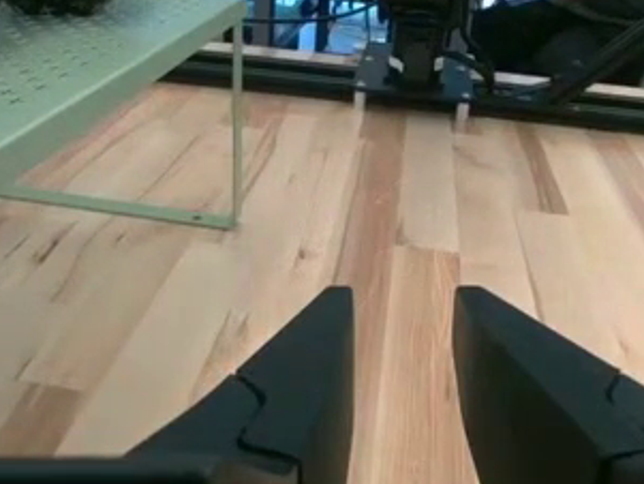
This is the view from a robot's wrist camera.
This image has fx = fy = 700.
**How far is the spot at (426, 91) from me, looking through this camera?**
Roughly 71.4 centimeters.

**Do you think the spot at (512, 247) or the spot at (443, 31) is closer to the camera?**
The spot at (512, 247).

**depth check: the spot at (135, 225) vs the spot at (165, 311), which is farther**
The spot at (135, 225).

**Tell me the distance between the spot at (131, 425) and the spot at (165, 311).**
Roughly 8.7 centimeters.

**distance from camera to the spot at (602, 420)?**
Roughly 6.5 centimeters.

